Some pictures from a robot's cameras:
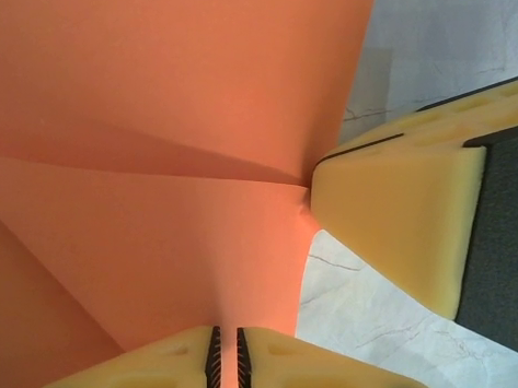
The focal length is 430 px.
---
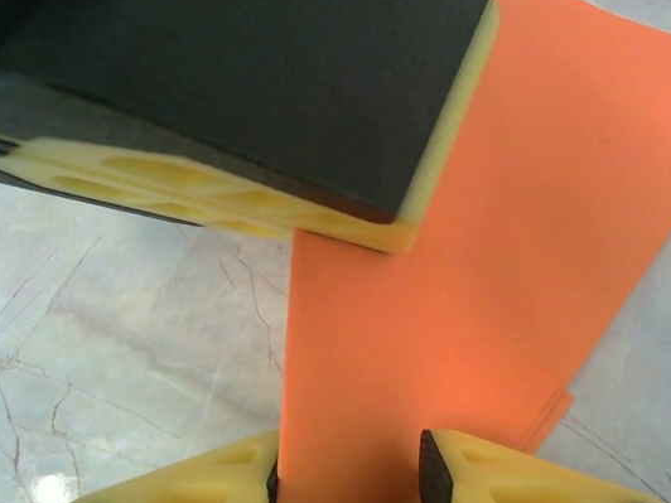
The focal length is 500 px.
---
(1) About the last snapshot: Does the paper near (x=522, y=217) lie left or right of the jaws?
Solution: right
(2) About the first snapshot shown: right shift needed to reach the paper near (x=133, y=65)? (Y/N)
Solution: N.
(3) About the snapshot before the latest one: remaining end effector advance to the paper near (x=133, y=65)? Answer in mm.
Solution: 9
